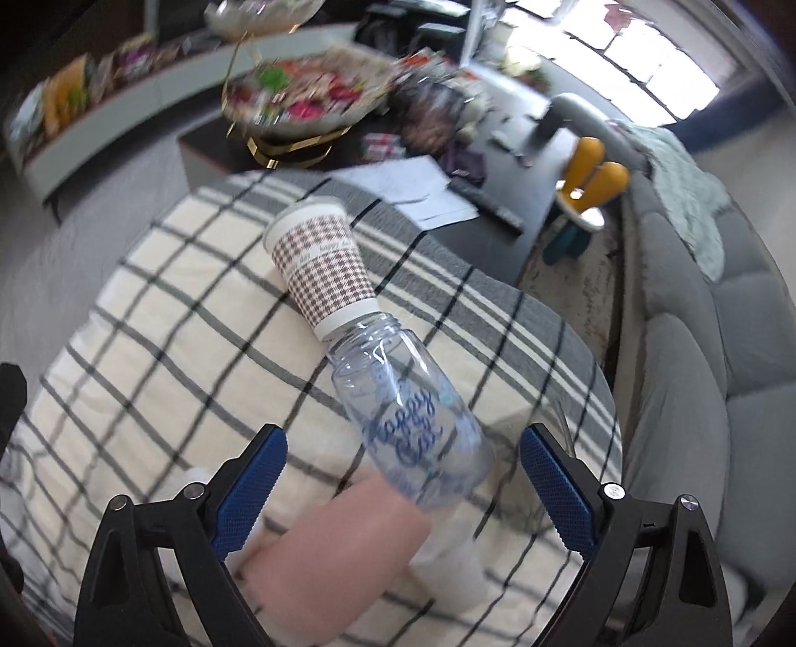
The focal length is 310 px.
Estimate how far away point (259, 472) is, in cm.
8.4
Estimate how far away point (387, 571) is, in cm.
13.8
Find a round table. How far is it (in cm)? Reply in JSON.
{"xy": [571, 348], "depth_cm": 30.5}
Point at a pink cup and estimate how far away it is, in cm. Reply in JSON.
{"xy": [339, 552], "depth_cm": 13.3}
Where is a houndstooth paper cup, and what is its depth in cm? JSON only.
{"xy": [325, 271], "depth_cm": 19.5}
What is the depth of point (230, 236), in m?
0.24
